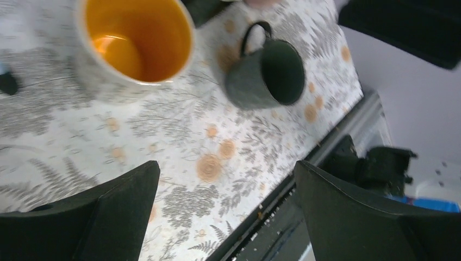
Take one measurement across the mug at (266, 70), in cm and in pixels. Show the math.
True size ≈ 10.0 cm
Edge pixels: (240, 59), (303, 87)
Size in pixels = √((303 - 240)² + (87 - 59)²) = 69 px
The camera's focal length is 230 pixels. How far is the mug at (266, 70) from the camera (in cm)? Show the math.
Distance = focal length · true size / size in pixels = 230 · 10.0 / 69 = 33.3 cm
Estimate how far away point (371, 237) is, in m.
0.071
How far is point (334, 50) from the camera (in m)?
0.548
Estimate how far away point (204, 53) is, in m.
0.346
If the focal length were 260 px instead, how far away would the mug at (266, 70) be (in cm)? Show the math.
Distance = focal length · true size / size in pixels = 260 · 10.0 / 69 = 37.7 cm
